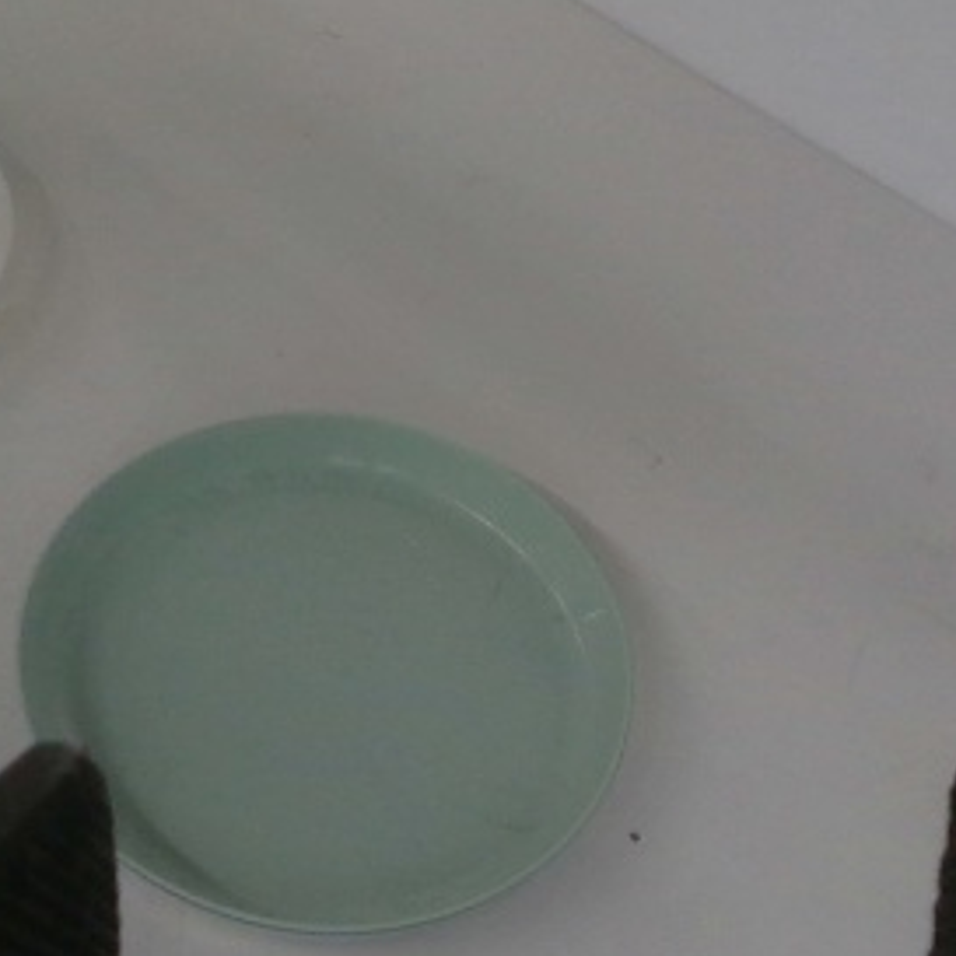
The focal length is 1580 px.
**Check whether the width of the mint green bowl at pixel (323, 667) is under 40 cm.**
yes

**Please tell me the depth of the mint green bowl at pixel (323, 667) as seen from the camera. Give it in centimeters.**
50.1 cm

